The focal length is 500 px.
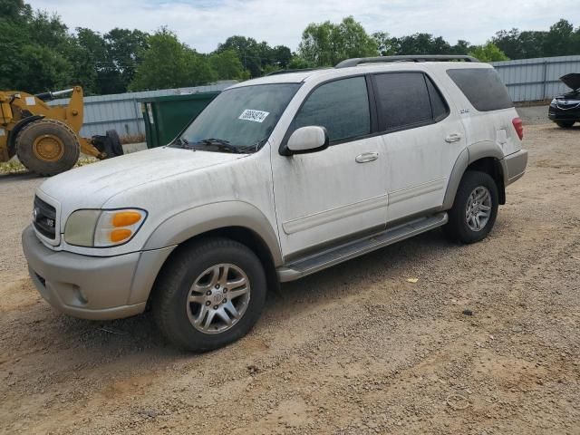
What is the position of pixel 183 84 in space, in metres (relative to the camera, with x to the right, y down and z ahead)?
(-9.38, -11.70, 43.62)

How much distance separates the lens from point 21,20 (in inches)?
2159

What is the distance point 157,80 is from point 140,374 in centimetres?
4420

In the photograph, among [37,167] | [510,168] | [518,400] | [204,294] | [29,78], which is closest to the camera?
[518,400]

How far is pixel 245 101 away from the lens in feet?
13.8

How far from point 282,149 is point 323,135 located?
0.32 metres

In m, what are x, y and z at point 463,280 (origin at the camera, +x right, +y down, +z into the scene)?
(1.53, 0.56, 4.38)

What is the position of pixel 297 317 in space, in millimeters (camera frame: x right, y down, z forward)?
(61, 791, 3910)

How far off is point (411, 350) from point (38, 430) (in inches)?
90.5

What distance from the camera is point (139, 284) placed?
3033 millimetres

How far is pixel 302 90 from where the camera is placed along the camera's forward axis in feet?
12.7

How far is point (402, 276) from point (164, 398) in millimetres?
2452

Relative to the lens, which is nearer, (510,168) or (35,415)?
(35,415)

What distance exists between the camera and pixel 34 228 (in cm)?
362

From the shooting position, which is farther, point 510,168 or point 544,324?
point 510,168

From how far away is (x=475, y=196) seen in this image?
202 inches

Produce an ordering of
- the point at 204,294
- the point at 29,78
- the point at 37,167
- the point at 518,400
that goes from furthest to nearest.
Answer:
the point at 29,78
the point at 37,167
the point at 204,294
the point at 518,400

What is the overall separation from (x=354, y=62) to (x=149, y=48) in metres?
45.3

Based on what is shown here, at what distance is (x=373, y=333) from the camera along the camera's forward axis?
11.7 ft

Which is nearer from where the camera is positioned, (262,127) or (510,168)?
(262,127)

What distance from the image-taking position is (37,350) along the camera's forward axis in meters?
3.63

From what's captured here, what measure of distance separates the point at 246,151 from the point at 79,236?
1276mm

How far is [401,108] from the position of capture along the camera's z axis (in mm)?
4469
